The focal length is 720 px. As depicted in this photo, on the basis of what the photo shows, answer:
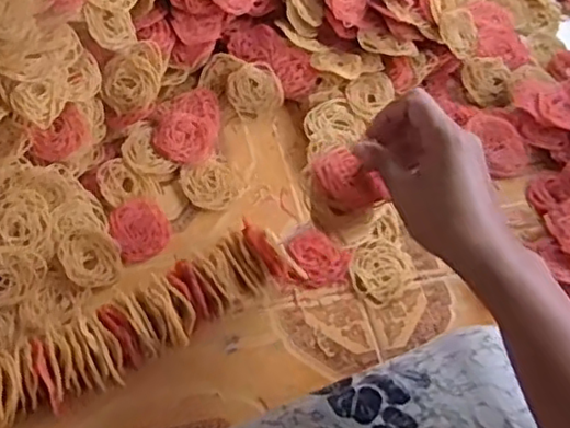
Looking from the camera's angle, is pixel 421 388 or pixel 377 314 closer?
pixel 421 388

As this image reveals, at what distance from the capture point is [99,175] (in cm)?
70.1

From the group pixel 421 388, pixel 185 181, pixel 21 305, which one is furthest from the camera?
pixel 185 181

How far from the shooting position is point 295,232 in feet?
2.35

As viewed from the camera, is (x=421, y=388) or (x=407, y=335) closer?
(x=421, y=388)

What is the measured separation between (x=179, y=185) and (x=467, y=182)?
1.079 ft

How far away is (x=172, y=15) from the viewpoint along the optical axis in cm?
74.0

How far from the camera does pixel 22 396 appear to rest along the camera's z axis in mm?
565

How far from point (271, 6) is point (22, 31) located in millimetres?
310

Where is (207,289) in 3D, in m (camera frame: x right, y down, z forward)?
(-0.067, 0.063, 0.617)

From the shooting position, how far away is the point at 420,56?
32.06 inches

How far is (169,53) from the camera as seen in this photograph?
2.450ft

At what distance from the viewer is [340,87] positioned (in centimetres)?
79.6

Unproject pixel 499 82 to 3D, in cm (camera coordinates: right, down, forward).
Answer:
(23.4, -14.8, 81.9)

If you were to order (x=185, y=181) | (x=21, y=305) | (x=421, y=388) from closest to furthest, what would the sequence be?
(x=421, y=388) < (x=21, y=305) < (x=185, y=181)

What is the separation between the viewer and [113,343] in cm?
58.6

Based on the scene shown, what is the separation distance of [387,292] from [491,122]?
23.3cm

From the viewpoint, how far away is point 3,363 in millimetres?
563

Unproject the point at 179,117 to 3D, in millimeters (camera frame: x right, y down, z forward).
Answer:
(-114, -103, 753)

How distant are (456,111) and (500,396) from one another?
0.36 meters

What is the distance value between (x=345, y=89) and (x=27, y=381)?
444 millimetres

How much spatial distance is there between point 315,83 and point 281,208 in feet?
0.52
